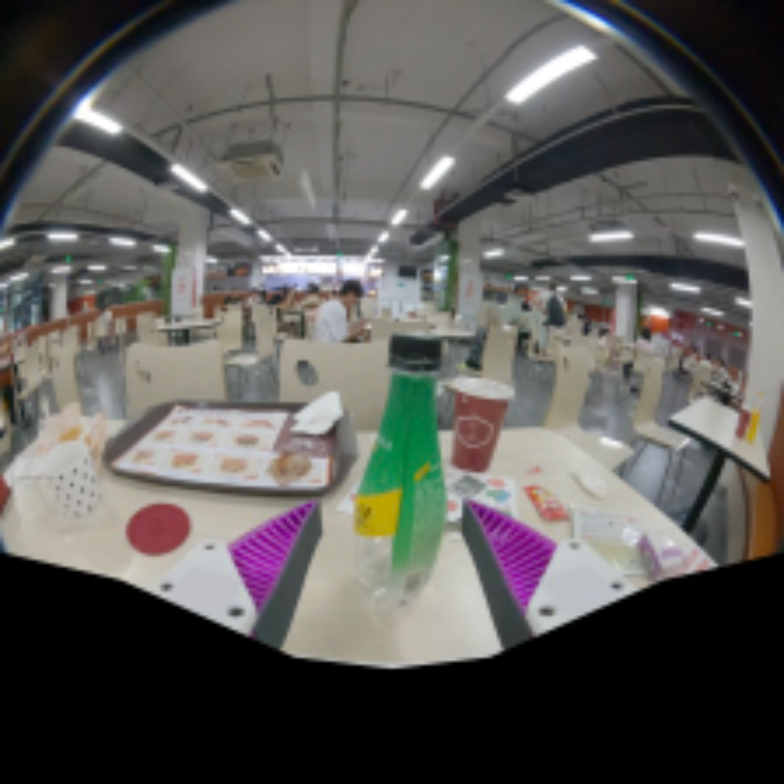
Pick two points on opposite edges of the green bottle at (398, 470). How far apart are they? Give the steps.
Real span: about 4.2 cm
Endpoints: (369, 470), (442, 470)
Apparent span = 442 - 369 = 73 px
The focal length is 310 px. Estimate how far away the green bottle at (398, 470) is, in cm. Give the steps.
Depth = focal length * real span / apparent span = 310 * 4.2 / 73 = 17.8 cm
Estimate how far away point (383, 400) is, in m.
0.806
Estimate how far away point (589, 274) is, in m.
6.618
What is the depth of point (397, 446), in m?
0.165
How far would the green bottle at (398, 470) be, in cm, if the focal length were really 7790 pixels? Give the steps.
Depth = focal length * real span / apparent span = 7790 * 4.2 / 73 = 448.2 cm
